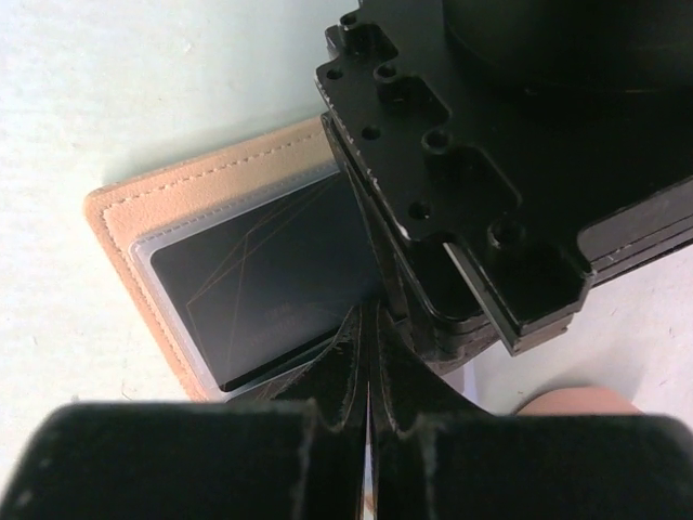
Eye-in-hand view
Which is closer to the camera if you compare pixel <10, 139> and pixel <633, 171>? Tell me briefly. Pixel <633, 171> is closer to the camera.
Please report the distance between the lens and pixel <679, 98>. Tell me briefly. Pixel <679, 98> sits about 2.4 inches away.
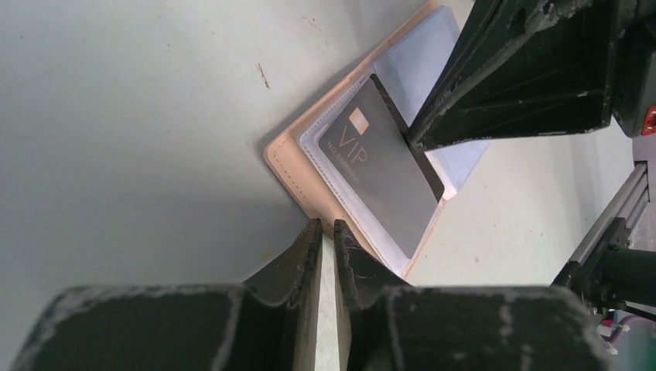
Which is closer to the camera if you compare pixel <522, 243> and pixel <562, 213>? Tell me briefly. Pixel <522, 243> is closer to the camera.
Please report the distance between the lens and pixel <393, 92>. Tell me briefly. Pixel <393, 92> sits about 7.0 inches away.
